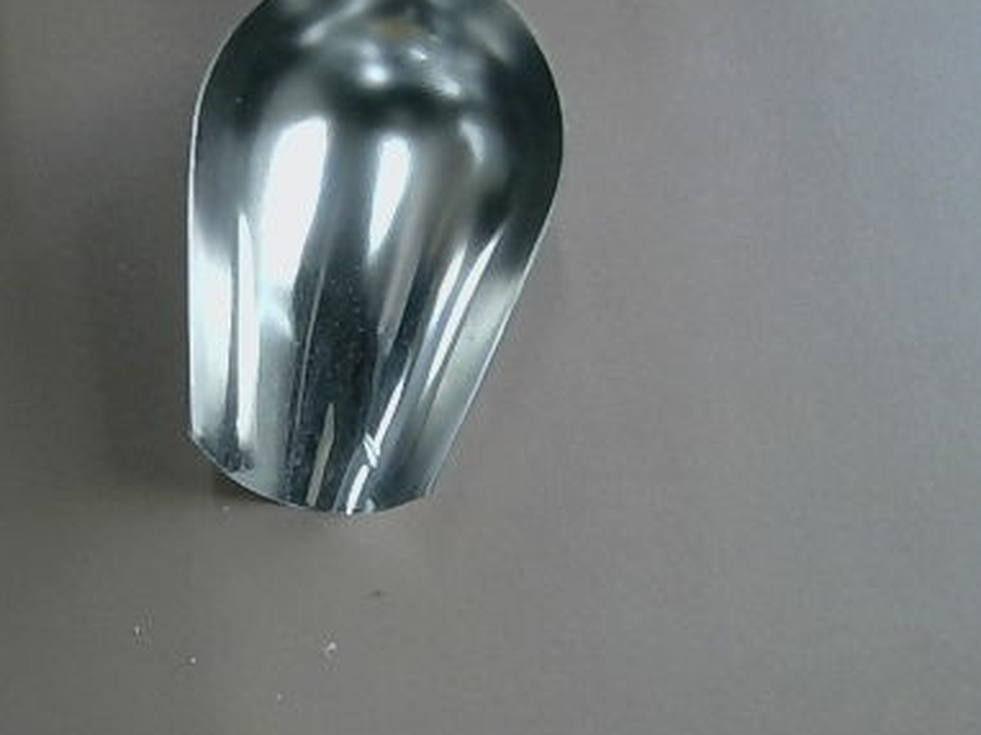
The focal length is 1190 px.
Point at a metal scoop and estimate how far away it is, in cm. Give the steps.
Location: (378, 124)
Edge pixels: (193, 181), (555, 181)
Apparent span = 555 − 193 = 362 px
Physical span ≈ 9.6 cm
Depth = focal length × physical span ÷ apparent span = 1190 × 9.6 ÷ 362 = 31.6 cm
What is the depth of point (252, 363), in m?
0.325
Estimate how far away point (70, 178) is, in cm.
35.2
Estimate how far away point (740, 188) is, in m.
0.345
